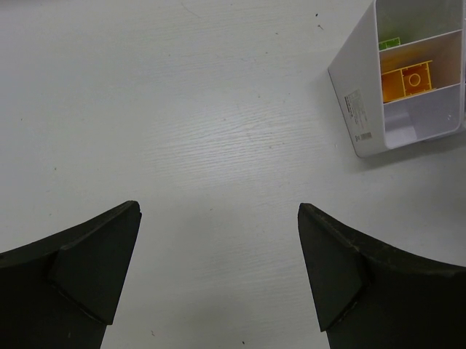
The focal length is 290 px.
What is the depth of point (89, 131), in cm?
39.3
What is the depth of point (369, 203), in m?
0.387
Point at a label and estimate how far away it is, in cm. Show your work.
Pixel: (354, 105)
Edges: (351, 93), (364, 140)
Size in the image = √((364 - 351)² + (140 - 93)²) = 49 px
Real size ≈ 6.2 cm
Depth = focal length · real size / size in the image = 290 · 6.2 / 49 = 36.7 cm
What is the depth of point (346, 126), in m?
0.398
